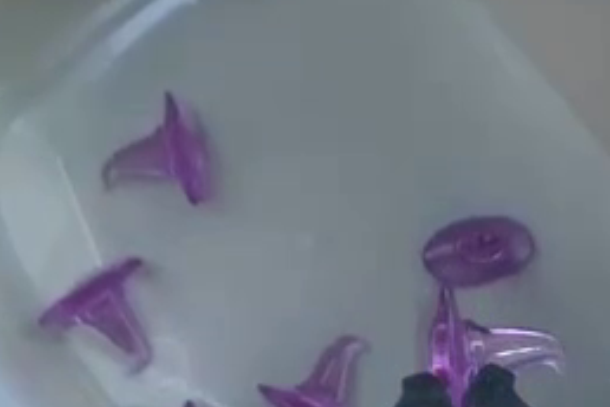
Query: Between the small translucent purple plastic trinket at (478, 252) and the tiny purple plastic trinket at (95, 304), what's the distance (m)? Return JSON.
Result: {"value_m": 0.085}
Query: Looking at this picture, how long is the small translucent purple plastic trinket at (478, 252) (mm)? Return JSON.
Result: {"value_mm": 25}
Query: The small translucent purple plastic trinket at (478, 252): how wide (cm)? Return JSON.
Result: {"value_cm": 1.5}
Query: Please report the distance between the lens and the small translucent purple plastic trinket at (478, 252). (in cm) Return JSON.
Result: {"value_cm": 17.2}
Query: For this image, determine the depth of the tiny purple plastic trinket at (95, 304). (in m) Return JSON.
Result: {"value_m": 0.167}
